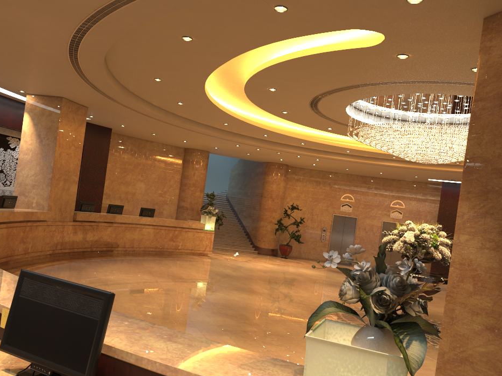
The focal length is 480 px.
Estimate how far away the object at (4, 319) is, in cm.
267.6
